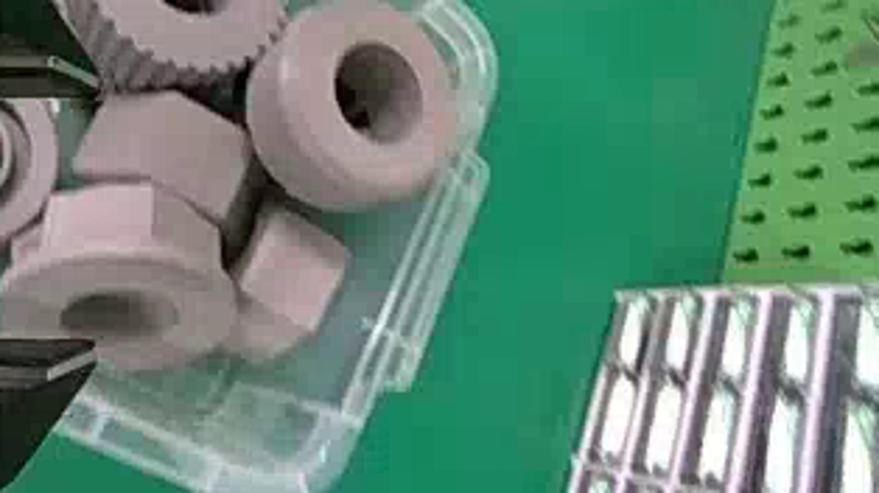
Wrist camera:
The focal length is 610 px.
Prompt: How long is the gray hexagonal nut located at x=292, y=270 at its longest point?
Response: 3.3 in.

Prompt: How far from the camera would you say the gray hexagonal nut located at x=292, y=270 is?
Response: 12.6 in.

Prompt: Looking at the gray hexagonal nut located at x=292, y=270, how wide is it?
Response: 2.1 in.

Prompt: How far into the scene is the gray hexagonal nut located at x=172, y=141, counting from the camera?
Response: 11.6 in.

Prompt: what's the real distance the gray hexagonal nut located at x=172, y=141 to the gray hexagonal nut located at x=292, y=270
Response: 3.5 in.

